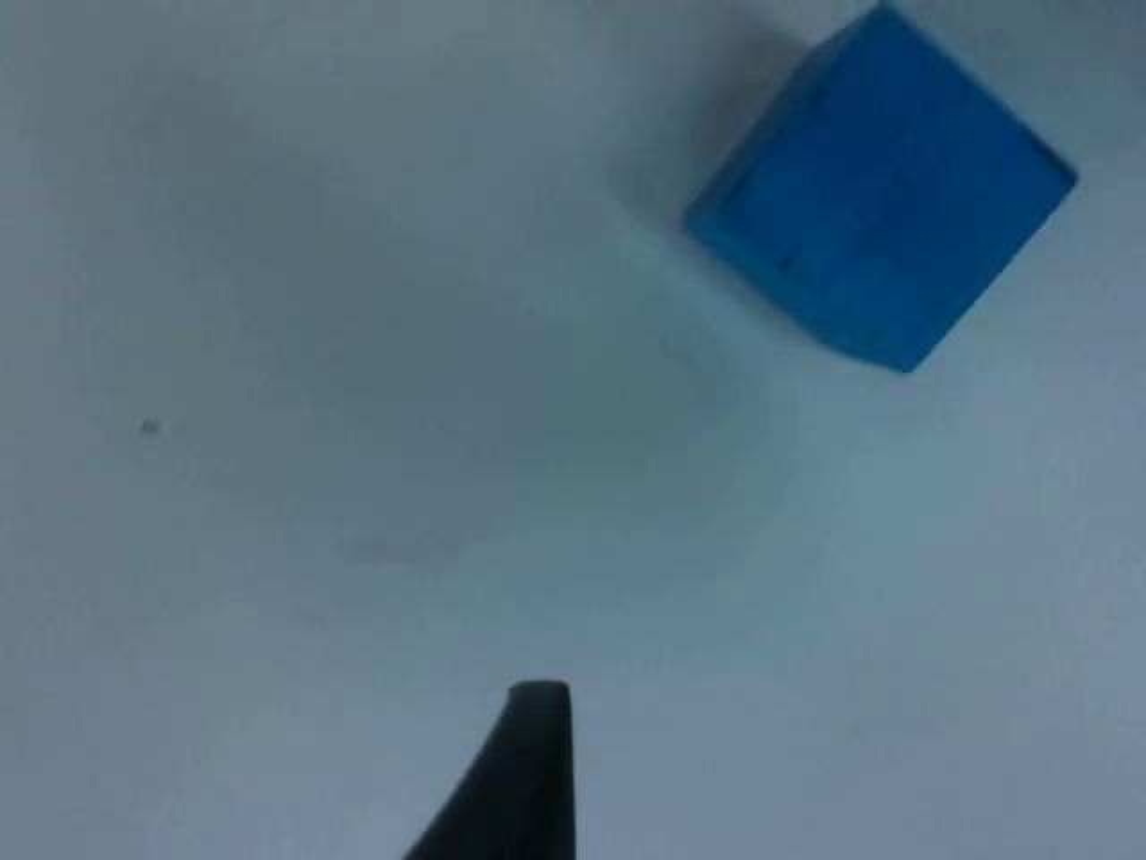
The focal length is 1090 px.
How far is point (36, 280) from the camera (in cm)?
24.7
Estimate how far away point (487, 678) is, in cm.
26.6
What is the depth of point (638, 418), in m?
0.256
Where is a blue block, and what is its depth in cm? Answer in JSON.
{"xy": [885, 189], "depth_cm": 20.7}
